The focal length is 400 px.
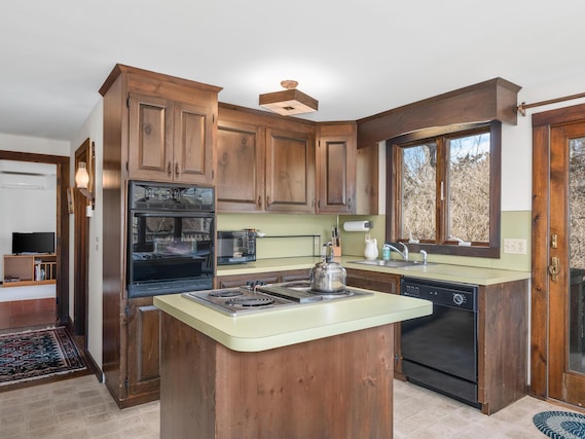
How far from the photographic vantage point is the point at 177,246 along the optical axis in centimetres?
287

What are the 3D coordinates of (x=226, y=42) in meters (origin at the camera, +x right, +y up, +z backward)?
(-0.37, 1.00, -2.29)

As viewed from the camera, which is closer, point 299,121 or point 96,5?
point 96,5

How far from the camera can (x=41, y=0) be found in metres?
1.85

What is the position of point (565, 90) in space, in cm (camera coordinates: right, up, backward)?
(190, 89, -283)

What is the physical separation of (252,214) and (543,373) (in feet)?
8.85

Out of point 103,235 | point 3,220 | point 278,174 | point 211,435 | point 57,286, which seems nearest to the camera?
point 211,435

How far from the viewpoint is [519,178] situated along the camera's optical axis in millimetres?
3051

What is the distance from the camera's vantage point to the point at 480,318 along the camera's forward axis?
2687 mm

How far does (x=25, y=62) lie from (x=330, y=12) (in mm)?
1984

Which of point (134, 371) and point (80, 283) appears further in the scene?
point (80, 283)

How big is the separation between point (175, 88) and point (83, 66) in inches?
23.1

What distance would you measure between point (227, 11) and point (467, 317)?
2.38 meters

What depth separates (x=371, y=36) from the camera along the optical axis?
222 centimetres

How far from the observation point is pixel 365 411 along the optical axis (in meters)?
1.81

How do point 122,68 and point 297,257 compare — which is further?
point 297,257

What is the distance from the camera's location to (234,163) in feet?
11.5

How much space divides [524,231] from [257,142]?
2280mm

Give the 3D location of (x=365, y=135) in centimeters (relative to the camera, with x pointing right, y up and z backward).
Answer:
(71, 82, -393)

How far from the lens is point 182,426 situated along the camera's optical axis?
1723 millimetres

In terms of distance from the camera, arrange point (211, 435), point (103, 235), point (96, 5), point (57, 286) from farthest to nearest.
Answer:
point (57, 286) > point (103, 235) > point (96, 5) > point (211, 435)

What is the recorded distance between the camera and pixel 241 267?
333 centimetres

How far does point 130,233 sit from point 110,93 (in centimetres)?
108
